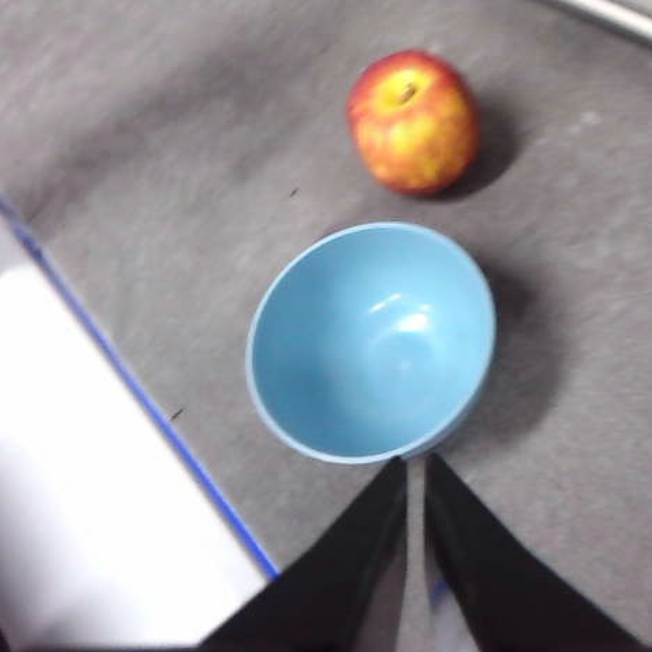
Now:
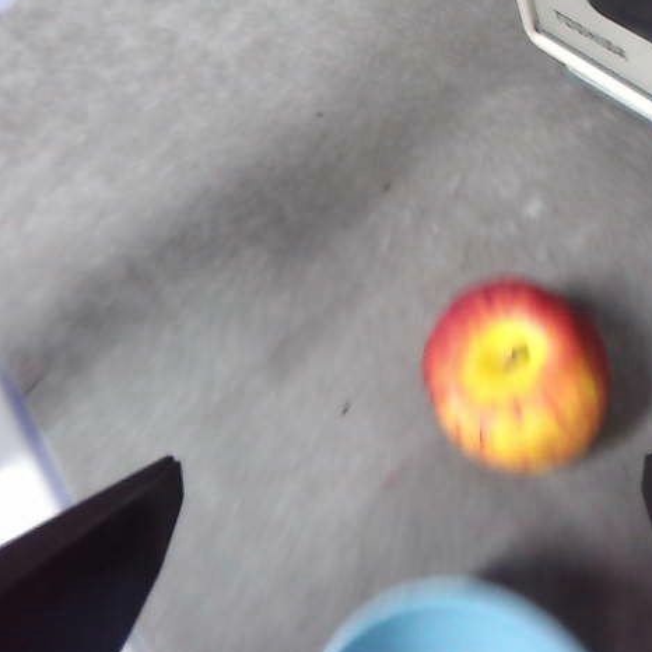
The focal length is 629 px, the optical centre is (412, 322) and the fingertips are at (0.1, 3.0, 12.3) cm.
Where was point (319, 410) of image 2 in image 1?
[273, 196]
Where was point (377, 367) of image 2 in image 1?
[317, 163]
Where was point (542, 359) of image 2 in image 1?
[425, 86]
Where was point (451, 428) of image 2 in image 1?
[365, 144]
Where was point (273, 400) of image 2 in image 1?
[236, 195]
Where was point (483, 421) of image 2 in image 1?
[387, 129]
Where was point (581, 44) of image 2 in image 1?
out of view
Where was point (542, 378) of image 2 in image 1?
[425, 95]
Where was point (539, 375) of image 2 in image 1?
[423, 95]
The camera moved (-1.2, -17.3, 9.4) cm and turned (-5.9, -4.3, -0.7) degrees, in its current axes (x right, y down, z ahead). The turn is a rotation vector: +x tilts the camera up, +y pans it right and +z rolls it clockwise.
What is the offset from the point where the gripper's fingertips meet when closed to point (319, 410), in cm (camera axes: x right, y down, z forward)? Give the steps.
In image 1: (273, 196)
Lens distortion: small
Without the rotation = (273, 196) rotated by (5.9, 4.3, 0.7) degrees = (321, 128)
Disparity in y = 128 - 410 = -282 px
Pixels from centre = 128 - 322 = -194 px
Depth = (focal length * move down - pixels from centre * move ahead) / disparity = (629 * (-17.3) - (-194) * 9.4) / (-282) = (-10881.7 - (-1823.6)) / (-282) = -9058.1 / (-282) = 32.1 cm
Right of the camera = (x - centre x) * depth / focal length = (319 - 412) * 32.1 / 629 = -4.7 cm
Down from the camera = (y - centre y) * depth / focal length = (410 - 322) * 32.1 / 629 = 4.5 cm
From the fingertips = (right, down, depth) - fingertips = (-4.7, 4.5, 32.1) - (0.1, 3.0, 12.3) = (-4.8, 1.5, 19.8) cm
Between the fingers? no
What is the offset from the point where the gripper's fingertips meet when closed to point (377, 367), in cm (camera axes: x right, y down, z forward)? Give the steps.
In image 1: (317, 163)
Lens distortion: small
Without the rotation = (317, 163) rotated by (5.9, 4.3, 0.7) degrees = (365, 93)
Disparity in y = 93 - 367 = -274 px
Pixels from centre = 93 - 322 = -229 px
Depth = (focal length * move down - pixels from centre * move ahead) / disparity = (629 * (-17.3) - (-229) * 9.4) / (-274) = (-10881.7 - (-2152.6)) / (-274) = -8729.1 / (-274) = 31.9 cm
Right of the camera = (x - centre x) * depth / focal length = (377 - 412) * 31.9 / 629 = -1.8 cm
Down from the camera = (y - centre y) * depth / focal length = (367 - 322) * 31.9 / 629 = 2.3 cm
From the fingertips = (right, down, depth) - fingertips = (-1.8, 2.3, 31.9) - (0.1, 3.0, 12.3) = (-1.9, -0.7, 19.6) cm
Between the fingers? no
